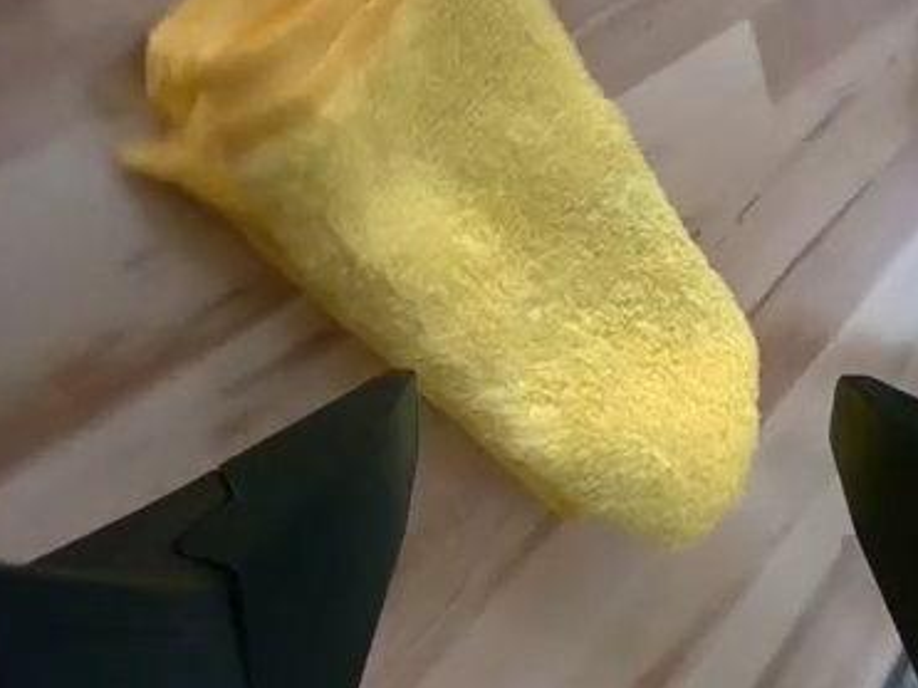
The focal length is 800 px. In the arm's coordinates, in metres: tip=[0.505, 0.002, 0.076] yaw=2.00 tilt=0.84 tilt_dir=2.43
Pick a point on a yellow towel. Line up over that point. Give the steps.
Yellow towel: at (402, 134)
Going straight down, the gripper lands at: (330, 357)
Gap right in the picture ≈ 0.004 m
Gap up in the picture ≈ 0.045 m
Picture right, in the arm's axes = (cos(yaw), sin(yaw)) = (cos(2.00), sin(2.00)) = (-0.416, 0.909)
Picture up, in the arm's axes = (-sin(yaw), cos(yaw)) = (-0.909, -0.416)
Move = gap right × picture right + gap up × picture up = 0.004 × (-0.416, 0.909) + 0.045 × (-0.909, -0.416) = (-0.043, -0.015) m
New position = tip + move = (0.505, 0.002) + (-0.043, -0.015) = (0.462, -0.013) m
Length of the move = √((-0.043)² + (-0.015)²) = 0.046 m
Lined up to begin with (within 0.02 m)? 0.046 ≥ 0.02, so no
